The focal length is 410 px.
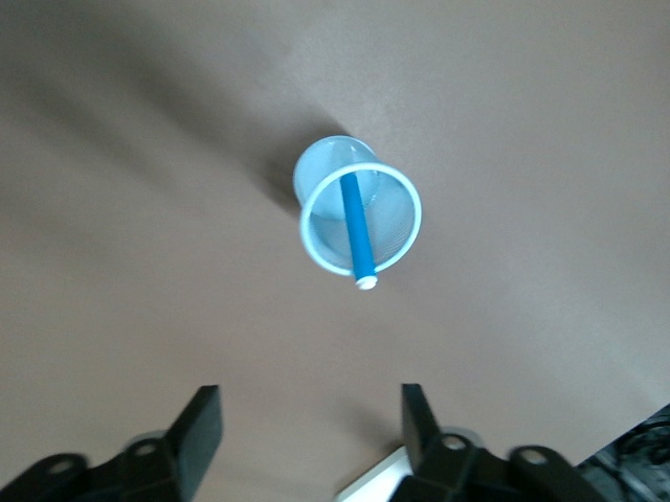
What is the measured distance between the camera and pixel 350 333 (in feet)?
1.495

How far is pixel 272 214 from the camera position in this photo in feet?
1.226

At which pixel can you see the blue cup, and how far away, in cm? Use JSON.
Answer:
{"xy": [360, 221], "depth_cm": 30.7}

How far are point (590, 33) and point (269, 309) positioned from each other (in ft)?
1.276

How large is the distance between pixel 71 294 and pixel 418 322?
355 mm

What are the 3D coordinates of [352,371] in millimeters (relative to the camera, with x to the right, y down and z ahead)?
(17, 142, 484)

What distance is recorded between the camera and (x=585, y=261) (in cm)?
46.6

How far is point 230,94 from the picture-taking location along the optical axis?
0.321m

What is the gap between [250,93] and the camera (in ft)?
1.059

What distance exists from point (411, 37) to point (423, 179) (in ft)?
0.400

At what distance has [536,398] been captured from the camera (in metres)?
0.568

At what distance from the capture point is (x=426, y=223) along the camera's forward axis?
1.332ft

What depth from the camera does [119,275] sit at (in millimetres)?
376

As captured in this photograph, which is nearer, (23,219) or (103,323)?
(23,219)

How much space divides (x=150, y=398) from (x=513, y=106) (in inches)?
18.95

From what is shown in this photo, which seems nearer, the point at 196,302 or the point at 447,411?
the point at 196,302

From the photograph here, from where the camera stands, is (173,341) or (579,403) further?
(579,403)

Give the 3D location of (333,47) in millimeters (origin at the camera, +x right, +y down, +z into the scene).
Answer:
(-3, -162, 318)
